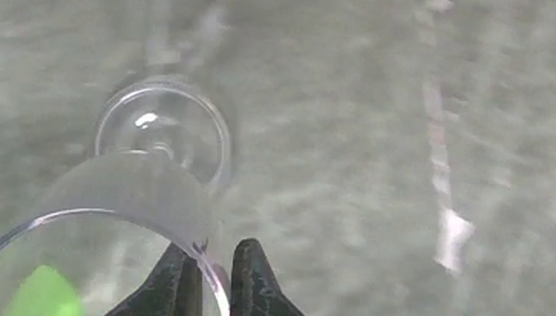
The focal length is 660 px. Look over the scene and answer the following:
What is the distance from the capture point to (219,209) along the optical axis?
350mm

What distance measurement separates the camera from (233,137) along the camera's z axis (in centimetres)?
34.6

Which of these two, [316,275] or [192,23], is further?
[316,275]

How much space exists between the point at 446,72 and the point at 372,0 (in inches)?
2.23

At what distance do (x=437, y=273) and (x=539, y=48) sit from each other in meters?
0.138

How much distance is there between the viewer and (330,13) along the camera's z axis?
346mm

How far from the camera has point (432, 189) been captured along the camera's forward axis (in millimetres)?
371

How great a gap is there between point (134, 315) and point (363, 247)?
0.285m

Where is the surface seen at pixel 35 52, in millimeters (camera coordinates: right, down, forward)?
(-120, -52, 321)

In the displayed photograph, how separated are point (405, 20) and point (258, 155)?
10.6 cm

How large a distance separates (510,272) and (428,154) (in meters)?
0.089

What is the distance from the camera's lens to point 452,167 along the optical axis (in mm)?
371

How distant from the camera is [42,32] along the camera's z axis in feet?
1.051

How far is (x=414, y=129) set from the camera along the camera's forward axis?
36.4 centimetres

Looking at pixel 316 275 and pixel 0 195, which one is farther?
pixel 316 275

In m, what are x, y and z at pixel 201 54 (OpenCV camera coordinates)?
(-0.039, -0.053, 0.337)

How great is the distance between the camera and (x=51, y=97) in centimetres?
32.6

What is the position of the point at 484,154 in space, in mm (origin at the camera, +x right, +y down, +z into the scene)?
(115, -2, 374)

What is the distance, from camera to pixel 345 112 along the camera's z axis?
0.356 metres
